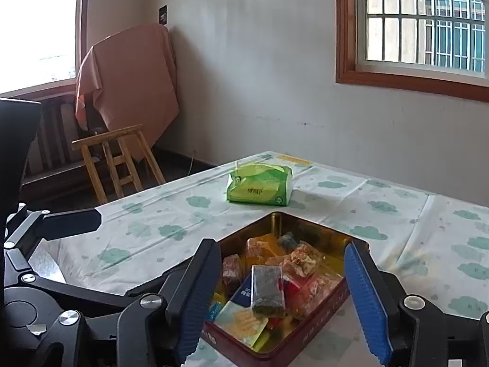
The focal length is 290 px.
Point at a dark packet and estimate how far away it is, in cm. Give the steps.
Position in the image: (266, 286)
Opposite edges: (250, 291), (283, 291)
Apparent size = 283 − 250 = 33 px
Real size ≈ 3.6 cm
Distance from the camera = focal length × real size / apparent size = 290 × 3.6 / 33 = 31.6 cm
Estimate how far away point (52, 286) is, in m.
0.099
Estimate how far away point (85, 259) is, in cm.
39.9
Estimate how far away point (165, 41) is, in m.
2.261
